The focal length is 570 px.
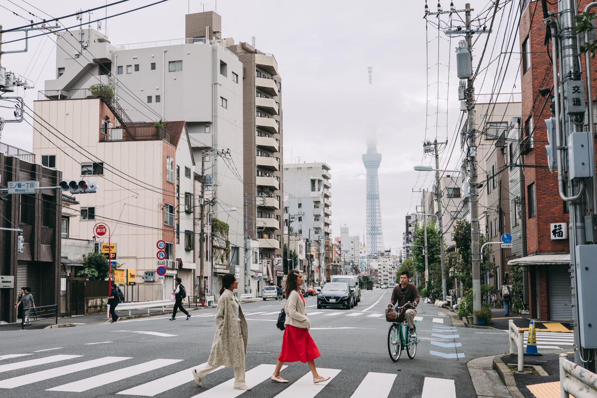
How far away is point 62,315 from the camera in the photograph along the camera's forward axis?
3109cm

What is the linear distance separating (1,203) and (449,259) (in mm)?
35008

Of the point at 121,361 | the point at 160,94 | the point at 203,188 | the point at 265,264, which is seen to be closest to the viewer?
the point at 121,361

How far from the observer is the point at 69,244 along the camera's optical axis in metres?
34.9

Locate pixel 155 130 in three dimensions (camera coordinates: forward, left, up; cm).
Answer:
(4678, 1186, 563)

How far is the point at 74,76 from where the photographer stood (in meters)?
62.9

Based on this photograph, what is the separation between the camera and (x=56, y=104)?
45438 mm

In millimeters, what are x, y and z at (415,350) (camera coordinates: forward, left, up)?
(12445, -2577, -3336)

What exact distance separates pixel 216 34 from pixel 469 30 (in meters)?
53.7

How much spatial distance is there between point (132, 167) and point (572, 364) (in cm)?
4254

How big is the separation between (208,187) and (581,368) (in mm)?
54541

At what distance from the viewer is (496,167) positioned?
40.0m

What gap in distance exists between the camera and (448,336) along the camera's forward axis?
58.4 ft

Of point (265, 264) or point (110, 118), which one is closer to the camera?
point (110, 118)

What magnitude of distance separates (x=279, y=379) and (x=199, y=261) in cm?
4434

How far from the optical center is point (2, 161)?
26609 millimetres

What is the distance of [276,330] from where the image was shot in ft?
59.3

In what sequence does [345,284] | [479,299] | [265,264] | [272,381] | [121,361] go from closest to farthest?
[272,381], [121,361], [479,299], [345,284], [265,264]

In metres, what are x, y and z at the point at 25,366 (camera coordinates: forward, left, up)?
(10.19, 4.91, -3.02)

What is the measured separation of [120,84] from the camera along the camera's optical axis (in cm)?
6431

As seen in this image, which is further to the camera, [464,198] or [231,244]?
[231,244]

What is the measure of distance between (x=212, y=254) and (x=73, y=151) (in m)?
17.1

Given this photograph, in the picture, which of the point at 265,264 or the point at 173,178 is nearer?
the point at 173,178
